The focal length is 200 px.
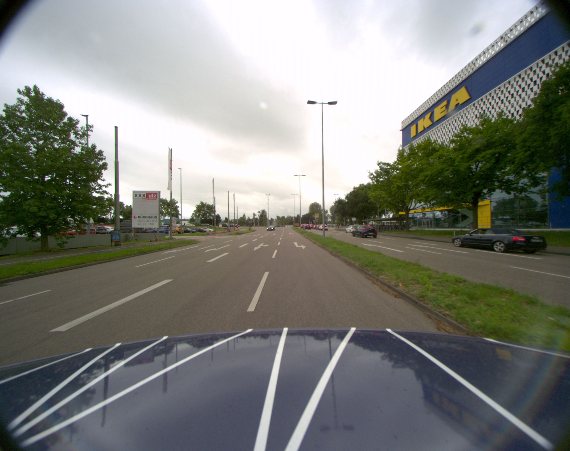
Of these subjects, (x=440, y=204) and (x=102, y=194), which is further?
(x=440, y=204)

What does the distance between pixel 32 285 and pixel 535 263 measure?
19.5 metres

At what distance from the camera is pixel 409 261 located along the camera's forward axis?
837 centimetres

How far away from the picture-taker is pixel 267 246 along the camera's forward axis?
630 inches

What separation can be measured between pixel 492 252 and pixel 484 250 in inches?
24.0

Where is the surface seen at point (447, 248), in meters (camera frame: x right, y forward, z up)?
(11.00, 13.64, -1.44)

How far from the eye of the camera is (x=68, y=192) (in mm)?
13586

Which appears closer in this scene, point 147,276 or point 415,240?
point 147,276

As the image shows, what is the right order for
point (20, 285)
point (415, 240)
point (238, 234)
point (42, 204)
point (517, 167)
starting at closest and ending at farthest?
point (20, 285), point (42, 204), point (517, 167), point (415, 240), point (238, 234)

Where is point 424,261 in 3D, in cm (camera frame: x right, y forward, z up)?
(580, 838, -143)

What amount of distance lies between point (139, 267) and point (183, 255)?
3.70 m

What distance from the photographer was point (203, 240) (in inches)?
980

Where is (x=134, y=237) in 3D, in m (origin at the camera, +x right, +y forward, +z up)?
(-17.31, 22.87, -1.16)

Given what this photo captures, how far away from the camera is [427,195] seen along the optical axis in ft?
80.3

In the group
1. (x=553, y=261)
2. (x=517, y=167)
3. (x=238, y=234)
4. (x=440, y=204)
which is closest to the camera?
(x=553, y=261)

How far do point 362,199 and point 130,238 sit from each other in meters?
48.8

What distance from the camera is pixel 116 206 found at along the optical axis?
16178mm

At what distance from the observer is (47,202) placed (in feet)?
37.3

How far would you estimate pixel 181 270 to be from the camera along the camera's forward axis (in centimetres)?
813

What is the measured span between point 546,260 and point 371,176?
2836 centimetres

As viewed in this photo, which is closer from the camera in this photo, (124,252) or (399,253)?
(399,253)

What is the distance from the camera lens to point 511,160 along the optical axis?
15622 mm

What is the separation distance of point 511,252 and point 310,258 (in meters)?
10.7
